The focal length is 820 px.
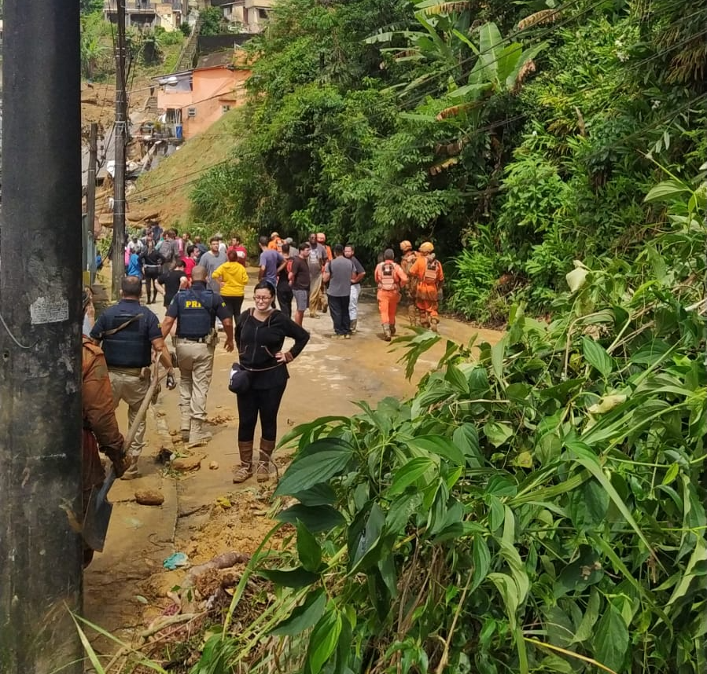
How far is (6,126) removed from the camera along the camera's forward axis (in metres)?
3.18

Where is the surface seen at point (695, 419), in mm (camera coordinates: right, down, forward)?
(978, 235, 2346)

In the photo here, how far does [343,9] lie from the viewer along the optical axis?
23484 mm

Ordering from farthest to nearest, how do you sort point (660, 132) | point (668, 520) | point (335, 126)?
point (335, 126), point (660, 132), point (668, 520)

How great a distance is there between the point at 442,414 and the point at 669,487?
89 centimetres

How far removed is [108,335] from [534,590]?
544cm

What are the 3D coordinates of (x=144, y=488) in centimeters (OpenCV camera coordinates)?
(-177, 128, 696)

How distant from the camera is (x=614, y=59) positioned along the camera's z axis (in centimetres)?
1359

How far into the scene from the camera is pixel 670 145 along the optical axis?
470 inches

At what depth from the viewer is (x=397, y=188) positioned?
17.5m

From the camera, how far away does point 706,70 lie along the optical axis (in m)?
11.4

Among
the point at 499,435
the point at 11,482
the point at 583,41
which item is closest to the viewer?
the point at 499,435

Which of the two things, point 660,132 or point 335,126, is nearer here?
point 660,132

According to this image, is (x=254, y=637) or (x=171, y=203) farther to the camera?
(x=171, y=203)

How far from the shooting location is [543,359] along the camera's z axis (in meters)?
3.25

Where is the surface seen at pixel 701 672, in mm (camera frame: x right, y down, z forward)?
(929, 896, 2188)

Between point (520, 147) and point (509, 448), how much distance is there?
13.9m

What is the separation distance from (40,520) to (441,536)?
1966 mm

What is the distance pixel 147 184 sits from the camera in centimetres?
4509

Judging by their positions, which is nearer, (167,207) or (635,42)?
(635,42)

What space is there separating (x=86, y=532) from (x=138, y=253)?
58.6 feet

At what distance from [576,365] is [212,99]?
49.1 meters

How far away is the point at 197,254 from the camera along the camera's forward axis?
62.5 feet
